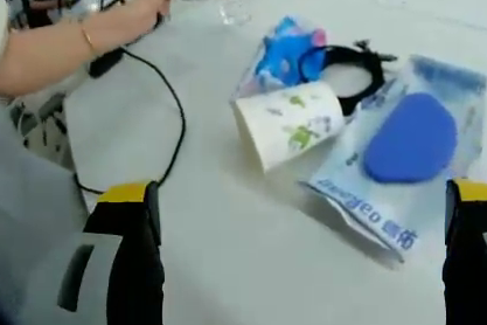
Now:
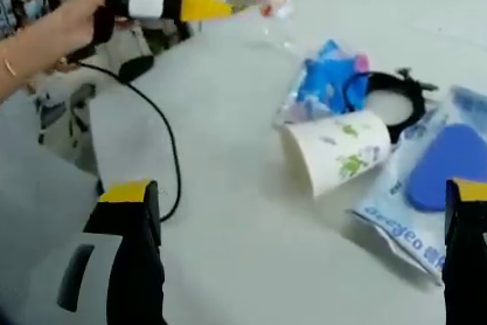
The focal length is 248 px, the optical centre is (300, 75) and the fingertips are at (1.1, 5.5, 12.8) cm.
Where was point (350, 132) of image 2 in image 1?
[297, 103]
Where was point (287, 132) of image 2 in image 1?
[236, 106]
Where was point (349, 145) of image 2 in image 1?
[297, 115]
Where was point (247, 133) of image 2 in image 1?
[208, 113]
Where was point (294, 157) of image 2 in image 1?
[243, 130]
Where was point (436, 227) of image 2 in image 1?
[395, 199]
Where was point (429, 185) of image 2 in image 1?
[388, 156]
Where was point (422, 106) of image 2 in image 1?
[381, 77]
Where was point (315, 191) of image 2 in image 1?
[265, 163]
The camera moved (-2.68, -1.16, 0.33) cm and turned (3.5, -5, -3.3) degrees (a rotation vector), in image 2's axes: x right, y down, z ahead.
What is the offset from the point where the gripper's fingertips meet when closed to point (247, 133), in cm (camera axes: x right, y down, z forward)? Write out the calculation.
Match in image 1: (208, 113)
Lens distortion: too large to triangulate
Estimated depth ~ 28.8 cm
Right of the camera ~ -6.4 cm
Down from the camera ~ 7.0 cm
Offset = (right, down, depth) - fingertips = (-6.4, 7.0, 28.8) - (1.1, 5.5, 12.8) = (-7.5, 1.5, 16.0) cm
Would the fingertips close on that exact spot? no
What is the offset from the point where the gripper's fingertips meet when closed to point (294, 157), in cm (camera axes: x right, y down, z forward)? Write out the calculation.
Match in image 1: (243, 130)
Lens distortion: small
Without the rotation = (243, 130) rotated by (-3.5, 5, 3.3) degrees = (261, 142)
Shift in x = 261 - 294 = -33 px
Pixels from centre = 261 - 300 = -39 px
Depth = (focal length * move right - pixels from centre * move ahead) / shift = (248 * (-2.68) - (-39) * 0.33) / (-33) = (-664.64 - (-12.87)) / (-33) = -651.77 / (-33) = 19.8 cm
Right of the camera ~ -0.4 cm
Down from the camera ~ 6.8 cm
Offset = (right, down, depth) - fingertips = (-0.4, 6.8, 19.8) - (1.1, 5.5, 12.8) = (-1.5, 1.3, 7.0) cm
Would the fingertips close on that exact spot? no
